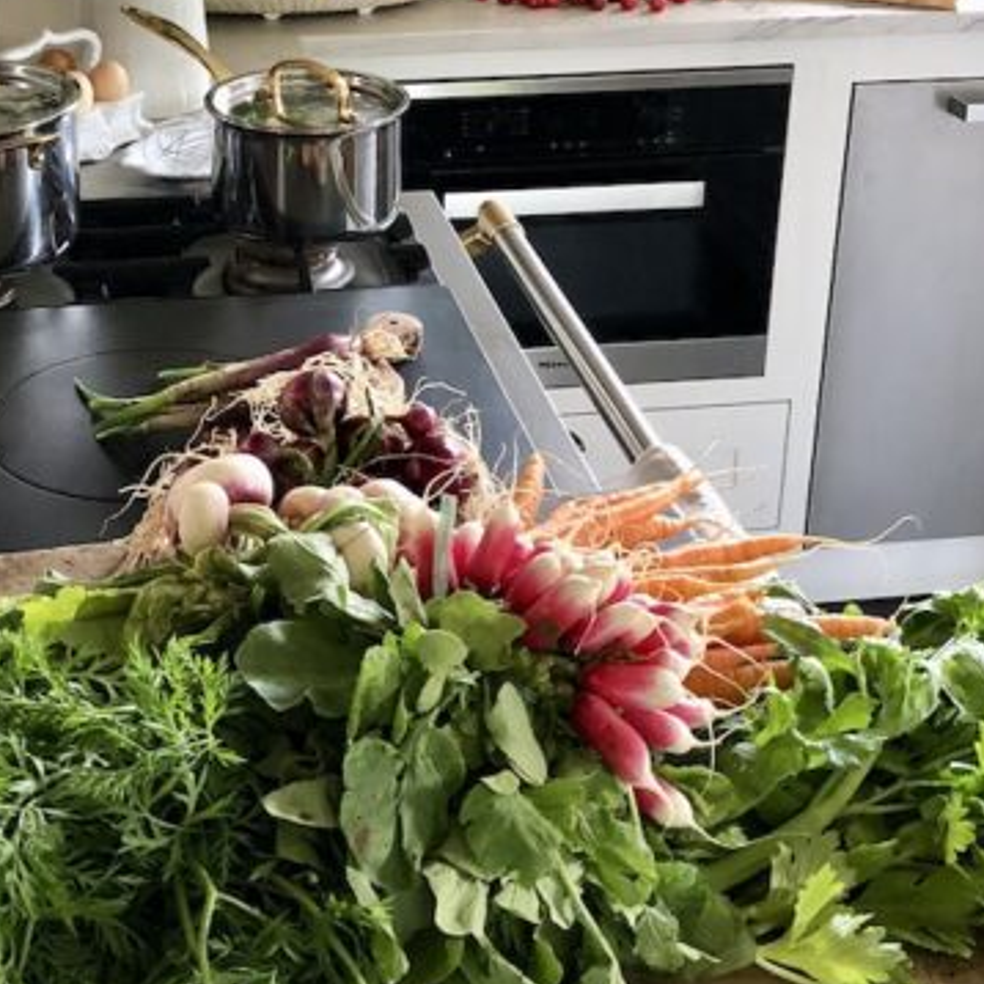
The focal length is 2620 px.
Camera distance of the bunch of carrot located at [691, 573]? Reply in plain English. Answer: The bunch of carrot located at [691, 573] sits 1.37 m from the camera.
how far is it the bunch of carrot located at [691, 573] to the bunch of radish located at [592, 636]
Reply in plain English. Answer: Straight-line distance, the bunch of carrot located at [691, 573] to the bunch of radish located at [592, 636]: 0.16 m.
